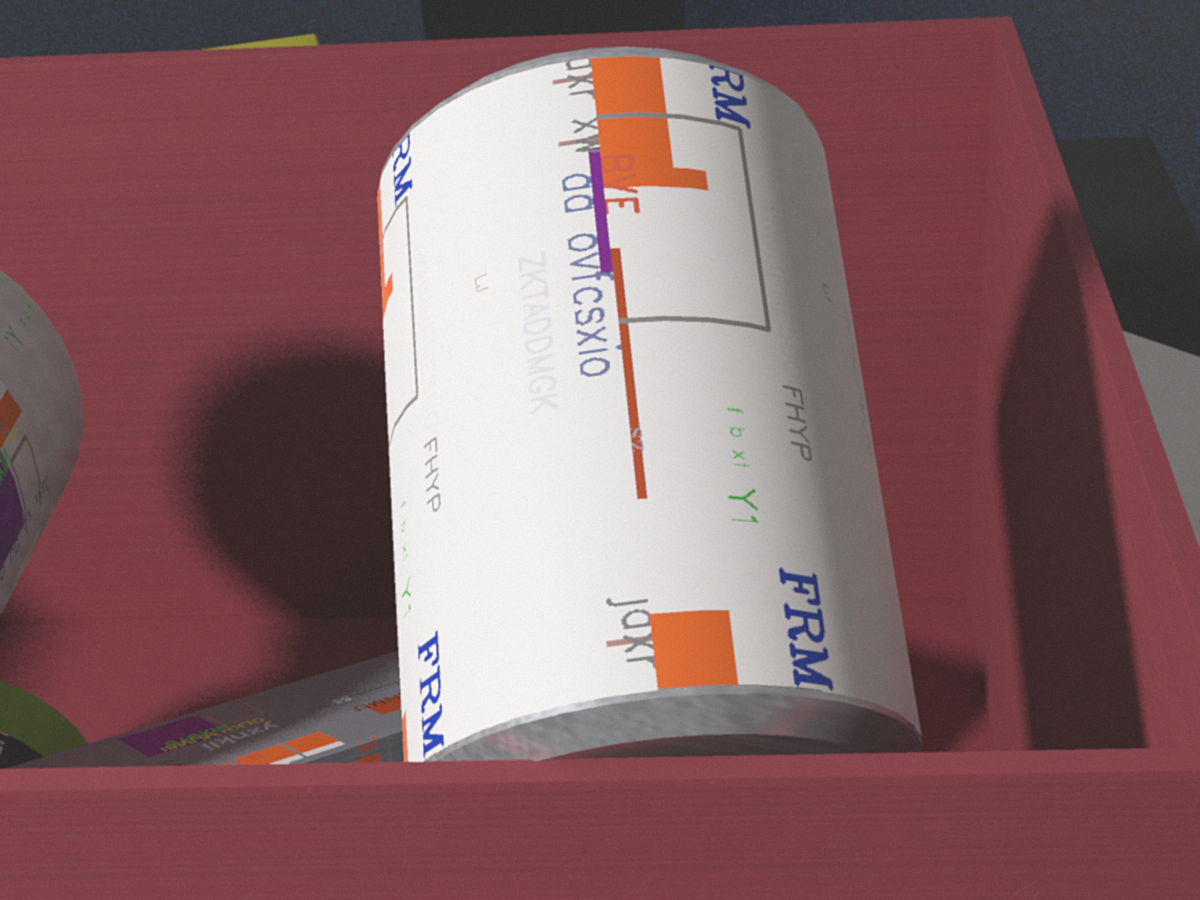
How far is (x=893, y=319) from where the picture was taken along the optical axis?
0.515 m

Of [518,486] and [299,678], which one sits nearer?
[518,486]

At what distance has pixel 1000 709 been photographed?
1.627 feet

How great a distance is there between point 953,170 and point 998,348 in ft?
0.150

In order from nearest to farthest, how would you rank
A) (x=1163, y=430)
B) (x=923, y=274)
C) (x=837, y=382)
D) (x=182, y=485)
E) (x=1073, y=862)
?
(x=1073, y=862) → (x=837, y=382) → (x=923, y=274) → (x=182, y=485) → (x=1163, y=430)

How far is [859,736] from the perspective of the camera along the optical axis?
27.3 centimetres

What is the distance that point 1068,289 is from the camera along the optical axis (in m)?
0.380

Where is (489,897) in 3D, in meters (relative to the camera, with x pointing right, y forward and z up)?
(-0.015, 0.275, -0.060)

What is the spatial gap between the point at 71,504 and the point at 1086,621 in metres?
0.297

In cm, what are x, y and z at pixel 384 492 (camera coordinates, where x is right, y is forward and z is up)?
(-5.8, 55.0, -1.1)

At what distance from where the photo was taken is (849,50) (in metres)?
0.477

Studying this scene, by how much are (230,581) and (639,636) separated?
1.058 ft

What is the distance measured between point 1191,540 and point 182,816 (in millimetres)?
148

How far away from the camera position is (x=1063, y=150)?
81.0cm

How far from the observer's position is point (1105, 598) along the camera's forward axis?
350mm

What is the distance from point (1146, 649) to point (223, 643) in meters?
0.314

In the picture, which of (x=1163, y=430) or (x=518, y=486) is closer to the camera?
(x=518, y=486)

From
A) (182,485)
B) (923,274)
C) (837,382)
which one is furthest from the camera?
(182,485)

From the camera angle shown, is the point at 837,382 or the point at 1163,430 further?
the point at 1163,430

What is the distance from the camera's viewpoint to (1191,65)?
2.491m

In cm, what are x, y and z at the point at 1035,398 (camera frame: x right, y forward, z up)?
(9.0, 42.5, 1.1)

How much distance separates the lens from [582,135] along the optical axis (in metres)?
0.300

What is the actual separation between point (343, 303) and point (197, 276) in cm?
3.7
